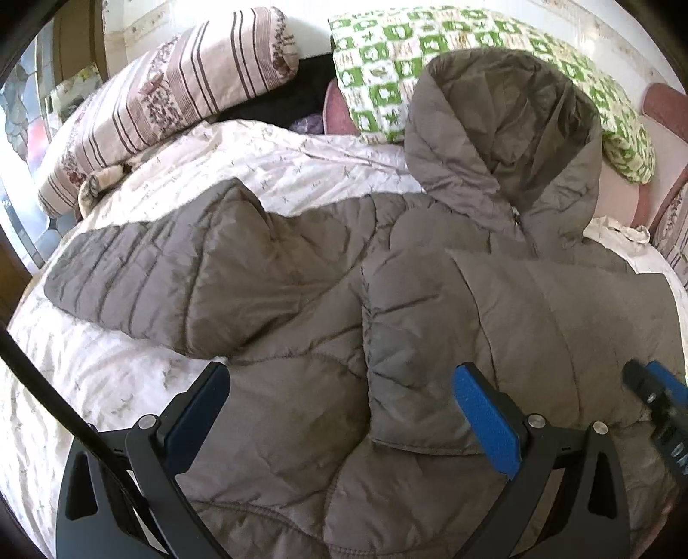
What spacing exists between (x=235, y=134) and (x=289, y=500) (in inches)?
20.87

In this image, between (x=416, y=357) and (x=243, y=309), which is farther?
(x=243, y=309)

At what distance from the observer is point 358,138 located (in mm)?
376

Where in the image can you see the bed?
[86,387]

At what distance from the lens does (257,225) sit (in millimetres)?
203

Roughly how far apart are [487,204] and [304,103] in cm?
41.0

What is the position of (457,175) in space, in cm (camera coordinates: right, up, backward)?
(13.4, 13.0, -26.8)

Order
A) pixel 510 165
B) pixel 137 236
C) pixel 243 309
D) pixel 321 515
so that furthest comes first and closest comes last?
pixel 510 165
pixel 137 236
pixel 243 309
pixel 321 515

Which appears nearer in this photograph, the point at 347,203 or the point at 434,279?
the point at 434,279

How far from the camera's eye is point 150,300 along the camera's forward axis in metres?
0.158

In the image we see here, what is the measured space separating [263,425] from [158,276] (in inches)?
5.53

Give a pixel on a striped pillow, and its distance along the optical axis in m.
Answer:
(171,94), 0.312 m

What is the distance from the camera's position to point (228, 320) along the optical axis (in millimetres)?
152

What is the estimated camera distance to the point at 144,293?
16.8cm

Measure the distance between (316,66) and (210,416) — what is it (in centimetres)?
60.0

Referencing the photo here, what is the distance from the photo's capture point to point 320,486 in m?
0.102

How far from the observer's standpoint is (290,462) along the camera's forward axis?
0.354ft

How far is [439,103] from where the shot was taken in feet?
0.747

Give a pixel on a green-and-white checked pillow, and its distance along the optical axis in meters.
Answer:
(387, 72), 0.289 meters

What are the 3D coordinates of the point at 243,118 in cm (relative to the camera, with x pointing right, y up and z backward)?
(-19.8, 33.7, -42.3)
